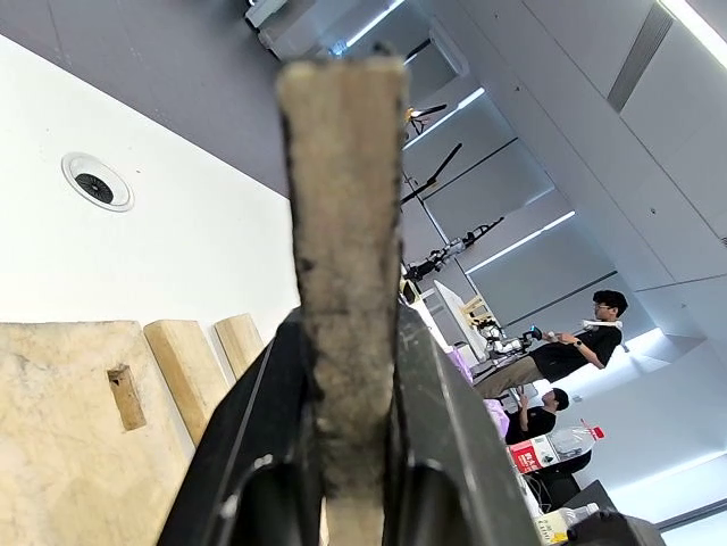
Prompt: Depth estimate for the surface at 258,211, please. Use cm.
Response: 53.9cm or so.

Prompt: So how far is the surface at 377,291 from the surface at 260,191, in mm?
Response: I get 589mm.

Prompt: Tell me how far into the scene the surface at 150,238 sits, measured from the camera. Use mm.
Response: I'd estimate 319mm.

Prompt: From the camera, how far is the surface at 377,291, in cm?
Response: It's roughly 5.1cm from the lens.

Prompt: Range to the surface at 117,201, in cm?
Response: Roughly 30.7cm from the viewpoint.

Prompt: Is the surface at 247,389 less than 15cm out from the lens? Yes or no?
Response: yes

